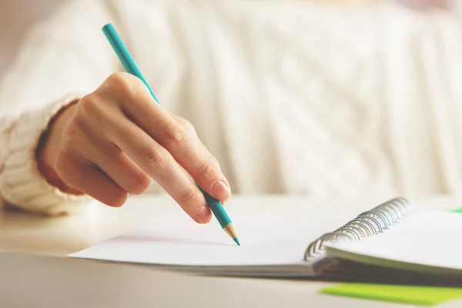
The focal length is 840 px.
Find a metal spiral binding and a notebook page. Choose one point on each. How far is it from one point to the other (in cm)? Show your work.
Metal spiral binding: at (365, 225), depth ≈ 47.4 cm
Notebook page: at (217, 243), depth ≈ 50.3 cm
Difference across the image ≈ 8.5 cm
Depth difference = 50.3 - 47.4 = 2.9 cm
Total distance = sqrt(difference across the image^2 + depth difference^2) = sqrt(8.5^2 + 2.9^2) = 9.0 cm
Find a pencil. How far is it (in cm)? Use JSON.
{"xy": [138, 74], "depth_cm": 54.9}
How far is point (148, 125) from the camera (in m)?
0.511
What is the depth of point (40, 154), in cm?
61.9
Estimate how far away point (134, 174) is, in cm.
53.5
